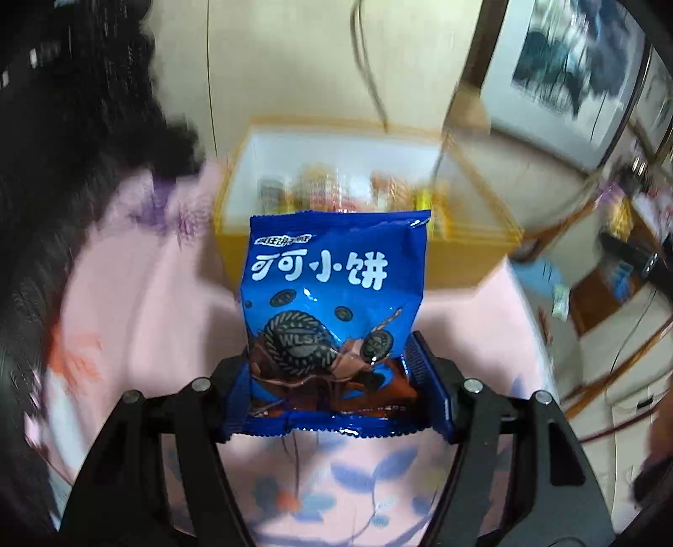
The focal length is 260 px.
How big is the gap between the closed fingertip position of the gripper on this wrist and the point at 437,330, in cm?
20.7

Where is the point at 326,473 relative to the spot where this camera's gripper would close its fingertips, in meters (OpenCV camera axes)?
(-0.009, 0.155, 0.053)

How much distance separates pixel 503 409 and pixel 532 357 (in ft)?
1.063

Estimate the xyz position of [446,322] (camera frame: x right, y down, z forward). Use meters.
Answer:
(0.139, 0.069, 0.300)

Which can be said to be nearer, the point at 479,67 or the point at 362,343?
the point at 362,343

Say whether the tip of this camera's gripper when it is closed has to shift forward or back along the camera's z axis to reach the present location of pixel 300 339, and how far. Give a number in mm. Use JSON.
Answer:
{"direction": "back", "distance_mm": 44}

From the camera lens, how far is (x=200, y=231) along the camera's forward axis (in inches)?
13.14

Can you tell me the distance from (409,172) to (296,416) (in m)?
0.429

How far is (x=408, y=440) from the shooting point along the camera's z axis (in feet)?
0.692

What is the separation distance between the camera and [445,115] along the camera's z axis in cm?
43.9

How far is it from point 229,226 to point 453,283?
0.256 meters

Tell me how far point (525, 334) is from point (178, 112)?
2.324ft

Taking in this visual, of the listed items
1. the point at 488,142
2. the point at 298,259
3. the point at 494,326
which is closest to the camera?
the point at 298,259

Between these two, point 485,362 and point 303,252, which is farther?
point 485,362

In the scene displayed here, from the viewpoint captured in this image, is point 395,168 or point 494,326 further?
point 395,168

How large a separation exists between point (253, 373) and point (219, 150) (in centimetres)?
50.5

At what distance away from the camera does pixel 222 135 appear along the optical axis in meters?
0.427

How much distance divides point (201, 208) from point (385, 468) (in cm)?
42.3

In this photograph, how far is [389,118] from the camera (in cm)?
44.4

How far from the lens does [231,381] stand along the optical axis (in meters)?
0.075

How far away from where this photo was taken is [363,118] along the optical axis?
0.441m

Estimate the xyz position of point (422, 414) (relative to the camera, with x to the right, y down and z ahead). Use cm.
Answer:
(3.1, 5.3, 7.9)

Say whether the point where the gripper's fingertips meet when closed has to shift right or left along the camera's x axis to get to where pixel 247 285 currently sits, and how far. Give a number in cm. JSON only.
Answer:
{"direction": "left", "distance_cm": 3.3}

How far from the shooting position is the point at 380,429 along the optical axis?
7.8 cm

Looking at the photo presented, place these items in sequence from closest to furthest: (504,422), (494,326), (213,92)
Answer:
(504,422), (494,326), (213,92)

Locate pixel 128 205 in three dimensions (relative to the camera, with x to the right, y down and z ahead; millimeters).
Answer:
(-369, -112, 340)

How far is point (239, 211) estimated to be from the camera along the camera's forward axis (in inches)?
10.40
